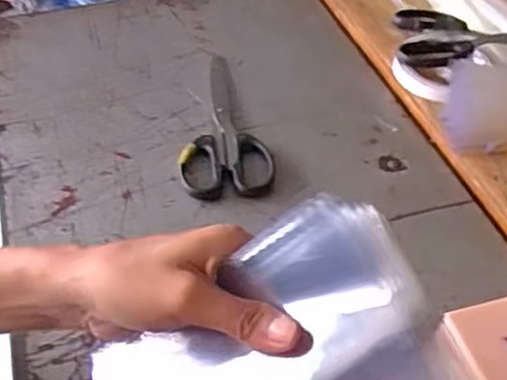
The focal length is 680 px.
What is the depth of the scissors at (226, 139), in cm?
59.8
